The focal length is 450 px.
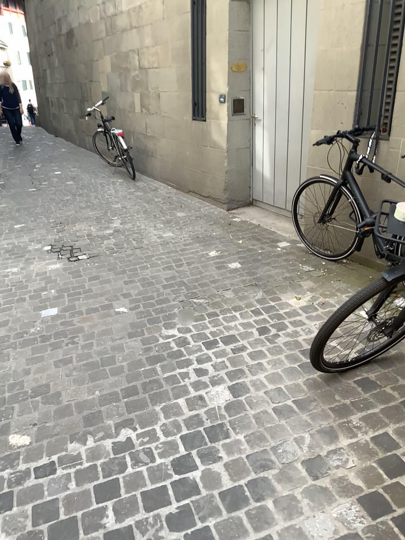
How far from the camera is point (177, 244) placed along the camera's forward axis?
165 inches

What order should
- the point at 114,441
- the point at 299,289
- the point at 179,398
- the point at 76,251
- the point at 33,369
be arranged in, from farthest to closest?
the point at 76,251 > the point at 299,289 > the point at 33,369 > the point at 179,398 > the point at 114,441

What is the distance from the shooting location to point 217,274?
3.53 meters

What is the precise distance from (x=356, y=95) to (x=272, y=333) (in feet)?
6.26

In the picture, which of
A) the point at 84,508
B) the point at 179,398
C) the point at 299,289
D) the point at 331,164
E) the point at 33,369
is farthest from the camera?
the point at 331,164

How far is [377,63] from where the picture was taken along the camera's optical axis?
124 inches

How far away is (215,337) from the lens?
8.86ft

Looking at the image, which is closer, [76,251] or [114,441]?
[114,441]

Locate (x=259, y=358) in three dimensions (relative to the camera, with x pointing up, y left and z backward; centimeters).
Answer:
(-52, -32, -247)

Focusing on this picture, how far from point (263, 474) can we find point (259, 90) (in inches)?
157

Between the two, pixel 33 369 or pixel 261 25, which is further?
pixel 261 25

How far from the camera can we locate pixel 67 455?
1.93 meters

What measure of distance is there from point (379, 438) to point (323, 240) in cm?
216

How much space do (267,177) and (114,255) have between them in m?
1.97

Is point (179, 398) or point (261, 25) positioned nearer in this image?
point (179, 398)

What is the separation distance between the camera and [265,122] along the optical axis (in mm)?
4746

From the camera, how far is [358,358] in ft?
7.29

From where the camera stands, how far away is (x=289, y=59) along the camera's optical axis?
4184mm

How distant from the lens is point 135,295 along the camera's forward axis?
328 cm

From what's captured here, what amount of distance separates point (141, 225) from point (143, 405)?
2.83 m

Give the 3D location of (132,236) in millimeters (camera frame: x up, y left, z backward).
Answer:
(278, 686, -4480)

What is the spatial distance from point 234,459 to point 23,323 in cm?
183

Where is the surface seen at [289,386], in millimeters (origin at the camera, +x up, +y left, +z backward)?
(-609, -437, -2242)
